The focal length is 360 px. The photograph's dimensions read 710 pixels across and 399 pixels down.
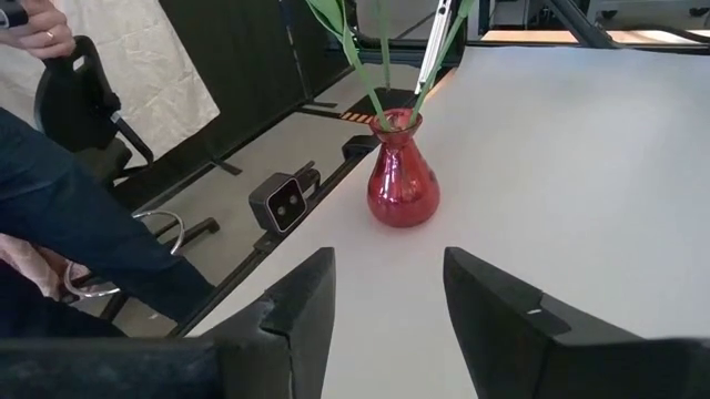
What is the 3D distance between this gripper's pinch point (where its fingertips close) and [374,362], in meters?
0.170

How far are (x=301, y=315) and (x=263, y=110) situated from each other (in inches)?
97.28

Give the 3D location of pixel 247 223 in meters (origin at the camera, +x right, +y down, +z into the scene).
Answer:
(-0.512, 0.099, 1.686)

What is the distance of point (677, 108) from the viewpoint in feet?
1.316

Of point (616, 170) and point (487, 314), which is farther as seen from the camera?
point (616, 170)

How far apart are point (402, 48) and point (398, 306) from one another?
0.553 metres

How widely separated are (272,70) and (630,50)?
2167 mm

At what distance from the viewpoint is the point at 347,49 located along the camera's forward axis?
21.0 centimetres

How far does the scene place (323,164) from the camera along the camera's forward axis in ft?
6.386

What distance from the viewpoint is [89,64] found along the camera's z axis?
1.036m

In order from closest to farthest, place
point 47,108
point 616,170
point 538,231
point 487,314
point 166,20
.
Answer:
point 487,314
point 538,231
point 616,170
point 47,108
point 166,20

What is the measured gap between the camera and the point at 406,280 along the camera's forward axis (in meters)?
0.298

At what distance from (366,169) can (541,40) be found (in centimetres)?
40.3

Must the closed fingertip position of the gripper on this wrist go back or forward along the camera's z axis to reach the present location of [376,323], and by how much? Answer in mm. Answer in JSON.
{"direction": "forward", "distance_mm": 165}

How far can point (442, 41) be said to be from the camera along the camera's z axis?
1.884ft

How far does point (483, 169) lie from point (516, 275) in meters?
0.143

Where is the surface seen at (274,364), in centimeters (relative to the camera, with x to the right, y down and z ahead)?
(-1.2, 2.4, 5.3)

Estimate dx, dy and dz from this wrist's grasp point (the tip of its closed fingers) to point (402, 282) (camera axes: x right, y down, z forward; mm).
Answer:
(27, 48, 189)

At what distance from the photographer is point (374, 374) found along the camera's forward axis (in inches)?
9.62

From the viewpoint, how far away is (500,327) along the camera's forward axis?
72 mm

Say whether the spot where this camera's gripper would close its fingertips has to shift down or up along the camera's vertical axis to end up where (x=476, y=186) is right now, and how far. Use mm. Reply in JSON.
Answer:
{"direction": "up", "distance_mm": 35}

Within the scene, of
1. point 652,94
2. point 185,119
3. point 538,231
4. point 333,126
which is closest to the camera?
point 538,231

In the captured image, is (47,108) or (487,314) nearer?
(487,314)

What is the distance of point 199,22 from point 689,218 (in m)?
2.165

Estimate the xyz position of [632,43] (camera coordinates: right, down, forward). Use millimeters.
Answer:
(395, -227, 508)

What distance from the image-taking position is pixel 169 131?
1896 millimetres

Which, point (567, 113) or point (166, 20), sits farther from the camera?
point (166, 20)
